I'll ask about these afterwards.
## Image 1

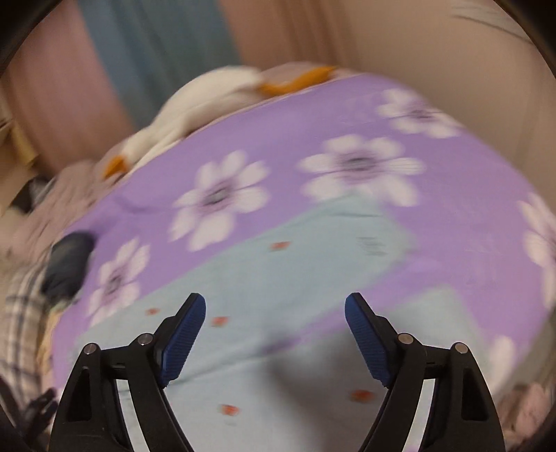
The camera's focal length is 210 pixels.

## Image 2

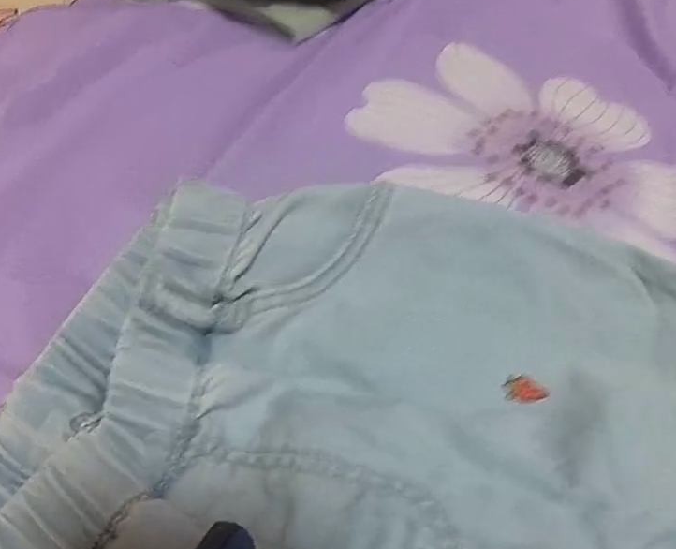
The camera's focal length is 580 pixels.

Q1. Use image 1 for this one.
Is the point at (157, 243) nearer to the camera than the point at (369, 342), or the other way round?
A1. the point at (369, 342)

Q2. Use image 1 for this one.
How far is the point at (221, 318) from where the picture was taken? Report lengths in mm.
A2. 263 mm

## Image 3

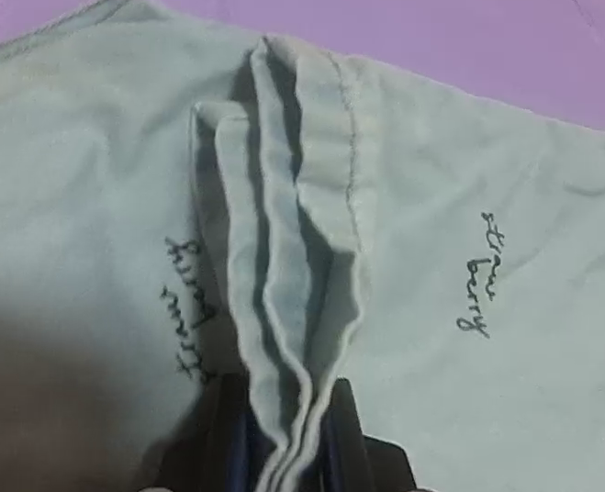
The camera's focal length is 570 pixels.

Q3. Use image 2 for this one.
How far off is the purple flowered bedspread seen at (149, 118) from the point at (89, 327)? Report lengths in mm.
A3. 139 mm

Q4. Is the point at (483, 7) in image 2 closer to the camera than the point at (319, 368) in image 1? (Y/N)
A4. N

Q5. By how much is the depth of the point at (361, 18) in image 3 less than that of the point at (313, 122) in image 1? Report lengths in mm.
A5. 287 mm

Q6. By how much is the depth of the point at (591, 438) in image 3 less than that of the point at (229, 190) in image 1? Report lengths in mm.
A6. 283 mm

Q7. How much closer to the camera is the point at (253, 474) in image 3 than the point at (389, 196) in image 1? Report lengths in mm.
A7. 200 mm

